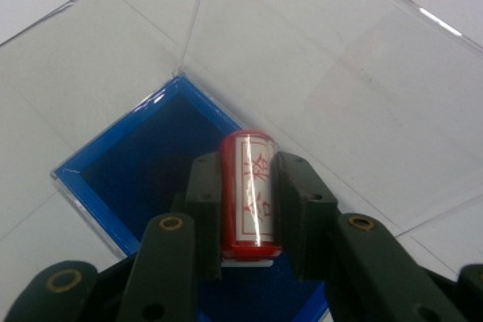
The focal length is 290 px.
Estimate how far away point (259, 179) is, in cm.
9.4
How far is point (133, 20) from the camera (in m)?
0.194
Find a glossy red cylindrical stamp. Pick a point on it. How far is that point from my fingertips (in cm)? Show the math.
Where the fingertips would meet: at (245, 177), depth ~ 11.2 cm
Glossy red cylindrical stamp: at (248, 148), depth ~ 9.7 cm
Ahead = object depth - fingertip depth = 9.7 - 11.2 = -1.5 cm
Right of the fingertips ~ 0.0 cm
Down from the fingertips ~ -1.1 cm
Straight-line distance = sqrt(ahead**2 + right**2 + down**2) = sqrt((-1.5)**2 + 0.0**2 + (-1.1)**2) = 1.9 cm
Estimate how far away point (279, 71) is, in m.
0.188
